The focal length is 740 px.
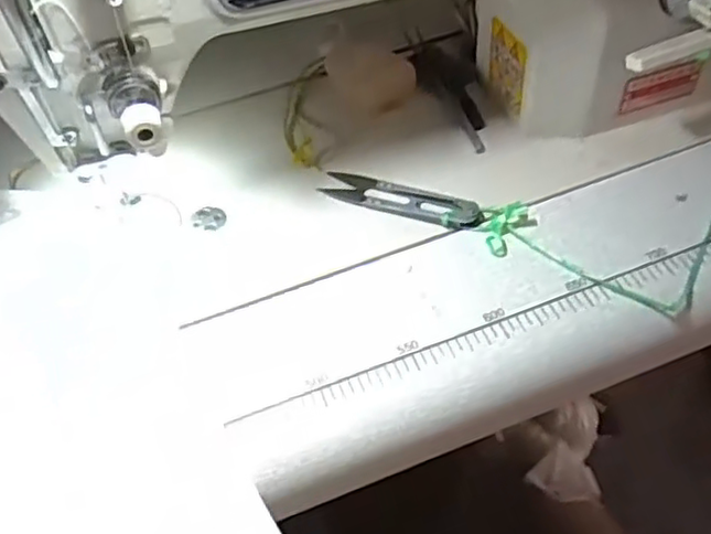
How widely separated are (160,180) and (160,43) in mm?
152

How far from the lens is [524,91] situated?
1.472 feet

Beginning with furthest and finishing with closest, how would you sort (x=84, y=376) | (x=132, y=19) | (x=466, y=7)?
(x=466, y=7)
(x=84, y=376)
(x=132, y=19)

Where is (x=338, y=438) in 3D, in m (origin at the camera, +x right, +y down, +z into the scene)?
(-0.008, 0.083, 0.358)

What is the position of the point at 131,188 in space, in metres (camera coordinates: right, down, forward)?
(-0.140, -0.049, 0.459)

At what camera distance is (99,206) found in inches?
17.29

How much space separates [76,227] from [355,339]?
16.9cm

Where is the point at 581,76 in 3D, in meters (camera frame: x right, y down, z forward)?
(0.133, -0.112, 0.430)

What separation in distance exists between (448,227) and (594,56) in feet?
0.421

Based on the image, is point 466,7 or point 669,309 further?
point 466,7

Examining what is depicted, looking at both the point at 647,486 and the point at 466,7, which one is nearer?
the point at 466,7

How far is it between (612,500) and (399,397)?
576 mm

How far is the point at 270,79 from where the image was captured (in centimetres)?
52.6

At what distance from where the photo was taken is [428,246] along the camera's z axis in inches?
16.51

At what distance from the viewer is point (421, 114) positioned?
0.485m

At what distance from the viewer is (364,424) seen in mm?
361

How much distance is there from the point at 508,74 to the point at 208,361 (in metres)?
0.256

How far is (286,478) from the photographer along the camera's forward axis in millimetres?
348

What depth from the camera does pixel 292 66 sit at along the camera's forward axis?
52.7 cm

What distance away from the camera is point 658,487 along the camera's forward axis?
31.74 inches

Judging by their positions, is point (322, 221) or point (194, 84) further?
point (194, 84)

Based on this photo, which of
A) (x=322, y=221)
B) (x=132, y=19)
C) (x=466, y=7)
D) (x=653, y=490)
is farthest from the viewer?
(x=653, y=490)

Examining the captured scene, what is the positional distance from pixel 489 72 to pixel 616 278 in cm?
17.0
